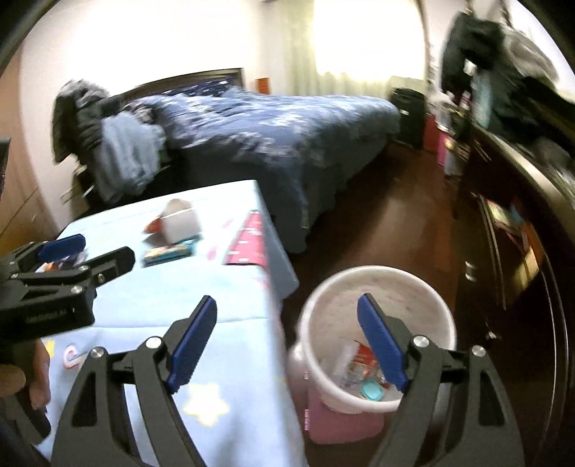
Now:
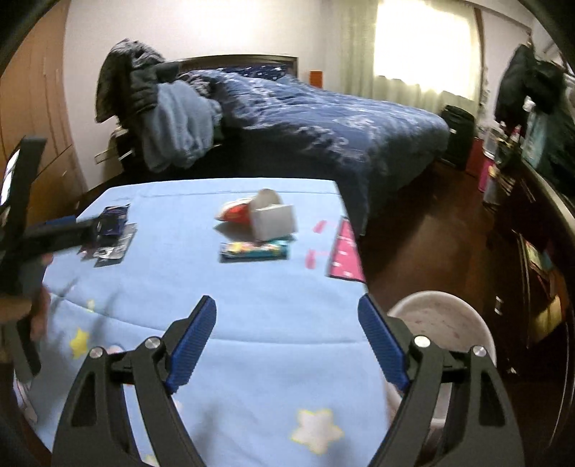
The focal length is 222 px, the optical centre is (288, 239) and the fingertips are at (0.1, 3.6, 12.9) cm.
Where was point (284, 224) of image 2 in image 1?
[189, 226]
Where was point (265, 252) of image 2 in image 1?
[174, 252]
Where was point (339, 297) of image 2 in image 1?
[230, 282]
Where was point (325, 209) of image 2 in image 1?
[237, 206]
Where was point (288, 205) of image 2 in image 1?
[190, 209]
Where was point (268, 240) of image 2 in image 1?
[178, 242]
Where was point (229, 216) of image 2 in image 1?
[151, 228]
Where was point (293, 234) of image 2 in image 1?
[199, 233]
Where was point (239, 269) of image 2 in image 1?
[155, 270]
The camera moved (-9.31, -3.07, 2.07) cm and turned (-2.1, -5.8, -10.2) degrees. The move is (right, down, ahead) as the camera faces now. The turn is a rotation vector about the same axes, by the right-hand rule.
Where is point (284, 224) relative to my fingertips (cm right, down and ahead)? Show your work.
Match in image 1: (189, 226)
Lens distortion: too large to triangulate
Estimated depth ≈ 26.5 cm
Right of the camera = (x − centre x) × depth ÷ focal length = (284 − 288) × 26.5 ÷ 222 = -0.5 cm
Down from the camera = (y − centre y) × depth ÷ focal length = (224 − 239) × 26.5 ÷ 222 = -1.8 cm
Offset = (right, down, depth) − fingertips = (-0.5, -1.8, 26.5) − (0.1, 3.6, 12.9) = (-0.6, -5.4, 13.6) cm
Would the fingertips close on that exact spot? no
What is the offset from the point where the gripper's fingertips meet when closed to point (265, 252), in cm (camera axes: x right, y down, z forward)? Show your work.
Match in image 1: (174, 252)
Lens distortion: too large to triangulate
Estimated depth ≈ 24.9 cm
Right of the camera = (x − centre x) × depth ÷ focal length = (265 − 288) × 24.9 ÷ 222 = -2.6 cm
Down from the camera = (y − centre y) × depth ÷ focal length = (252 − 239) × 24.9 ÷ 222 = 1.5 cm
Offset = (right, down, depth) − fingertips = (-2.6, 1.5, 24.9) − (0.1, 3.6, 12.9) = (-2.7, -2.1, 12.0) cm
Would the fingertips close on that exact spot? no
